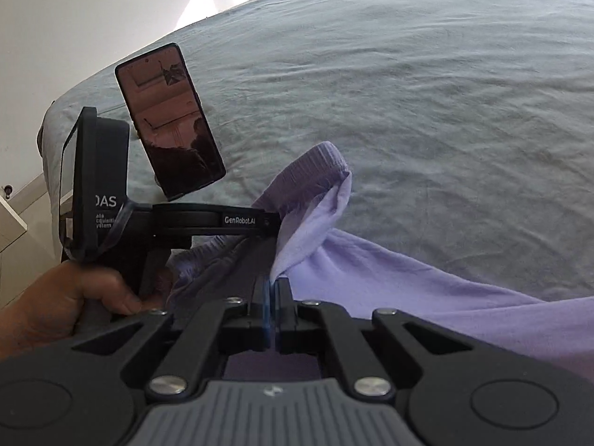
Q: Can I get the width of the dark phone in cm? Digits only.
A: 7.6
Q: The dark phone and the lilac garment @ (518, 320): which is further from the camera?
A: dark phone
